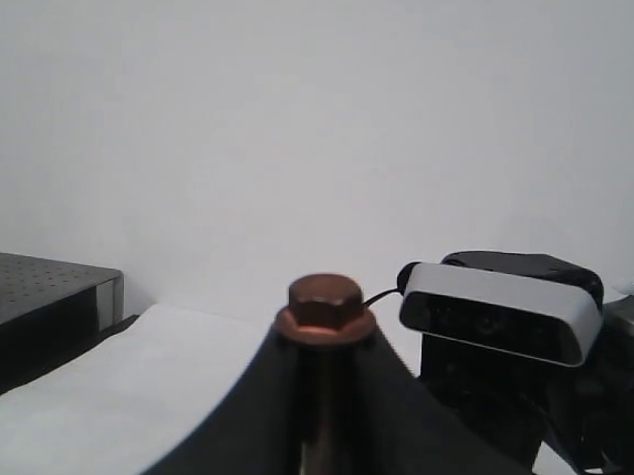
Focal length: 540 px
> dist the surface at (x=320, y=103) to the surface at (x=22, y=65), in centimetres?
approx 43.1 centimetres
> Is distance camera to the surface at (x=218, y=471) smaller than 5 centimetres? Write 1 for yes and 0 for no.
0
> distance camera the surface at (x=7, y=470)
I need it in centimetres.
Close to 45.2 centimetres.
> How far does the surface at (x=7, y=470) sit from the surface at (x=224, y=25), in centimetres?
Straight line: 54.0 centimetres.
